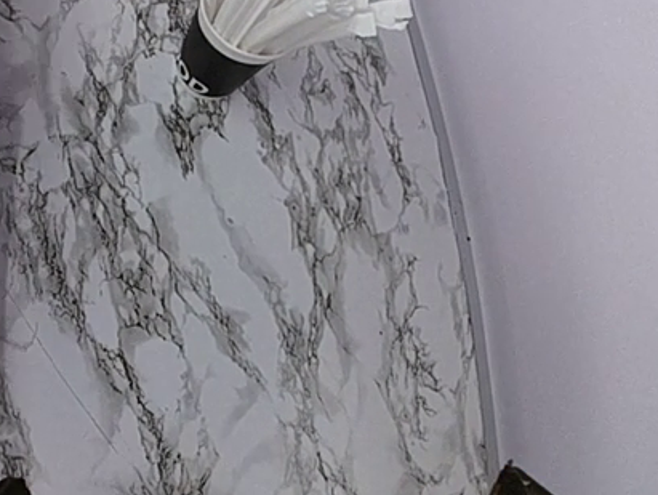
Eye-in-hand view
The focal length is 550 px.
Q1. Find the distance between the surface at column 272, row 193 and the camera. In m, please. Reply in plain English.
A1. Estimated at 0.518 meters.

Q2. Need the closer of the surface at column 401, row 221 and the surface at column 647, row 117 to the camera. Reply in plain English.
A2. The surface at column 647, row 117 is nearer.

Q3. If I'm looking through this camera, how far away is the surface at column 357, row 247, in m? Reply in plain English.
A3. The surface at column 357, row 247 sits about 0.559 meters away.

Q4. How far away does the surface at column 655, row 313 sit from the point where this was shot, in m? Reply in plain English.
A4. Its depth is about 0.473 meters.

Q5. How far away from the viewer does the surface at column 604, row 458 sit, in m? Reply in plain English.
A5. Approximately 0.515 meters.

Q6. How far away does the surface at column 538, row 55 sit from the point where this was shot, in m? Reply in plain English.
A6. 0.562 meters from the camera.

